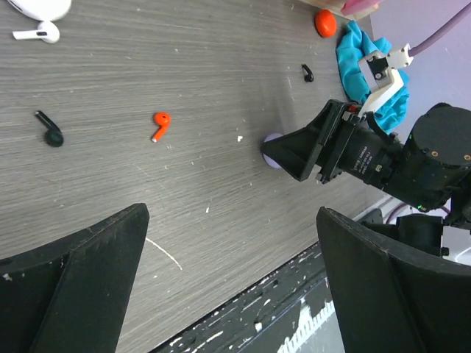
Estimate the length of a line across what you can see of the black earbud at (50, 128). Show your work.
Real size ≈ 2.9 cm
Edges: (44, 113), (57, 146)
Apparent size = √((57 - 44)² + (146 - 113)²) = 35 px
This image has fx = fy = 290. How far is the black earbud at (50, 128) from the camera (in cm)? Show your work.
Depth = focal length · real size / apparent size = 290 · 2.9 / 35 = 24.0 cm
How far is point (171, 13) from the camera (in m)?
0.326
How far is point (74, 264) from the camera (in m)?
0.081
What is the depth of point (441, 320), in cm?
6.2
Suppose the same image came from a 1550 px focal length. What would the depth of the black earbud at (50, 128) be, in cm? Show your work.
Depth = focal length · real size / apparent size = 1550 · 2.9 / 35 = 128.4 cm
